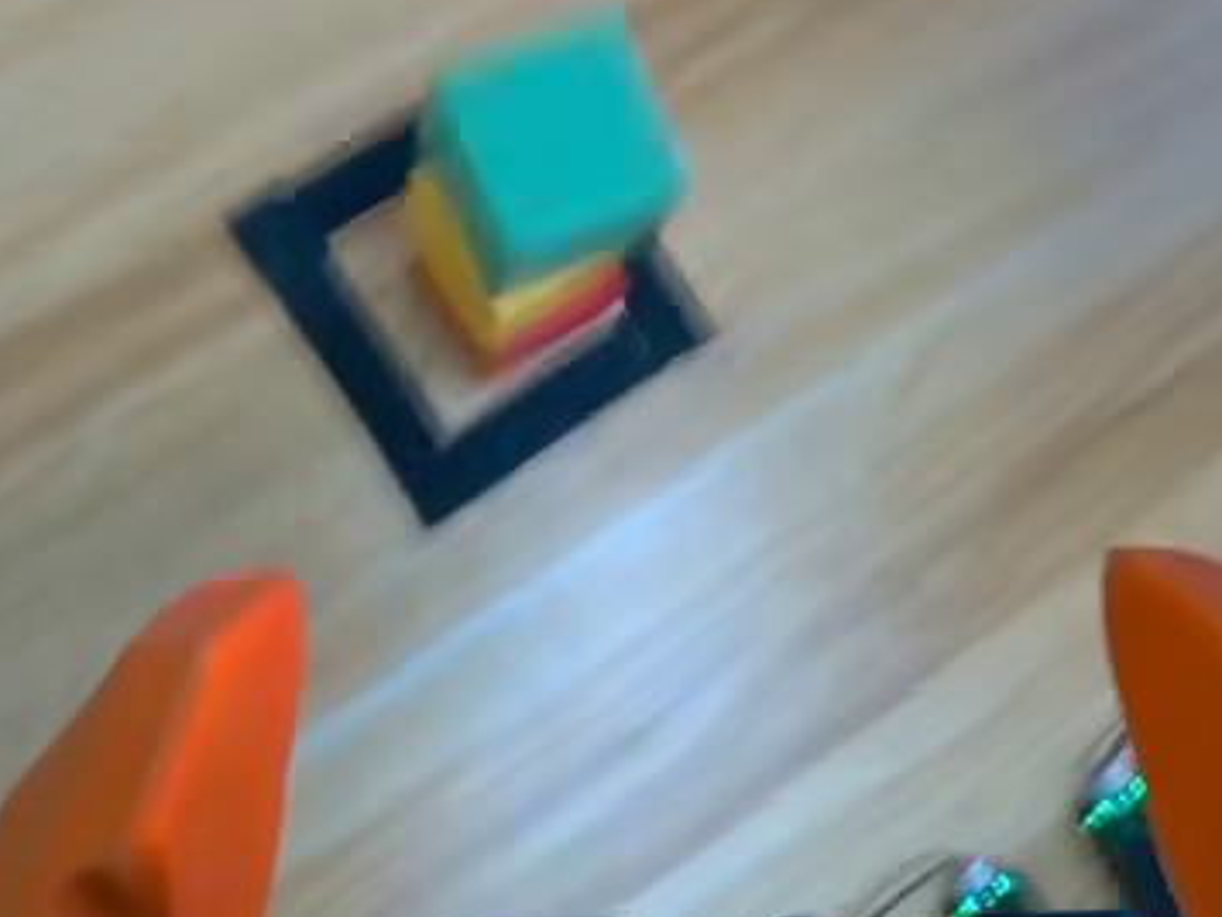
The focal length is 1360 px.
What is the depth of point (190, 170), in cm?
36.8
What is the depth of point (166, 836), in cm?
9.8
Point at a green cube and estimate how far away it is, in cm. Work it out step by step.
Pixel: (544, 132)
Edges: (451, 191), (662, 106)
Size in pixels = sqrt((662 - 451)**2 + (191 - 106)**2) = 227 px
Physical size ~ 4.5 cm
Distance = focal length * physical size / size in pixels = 1360 * 4.5 / 227 = 27.0 cm
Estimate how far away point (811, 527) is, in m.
0.398
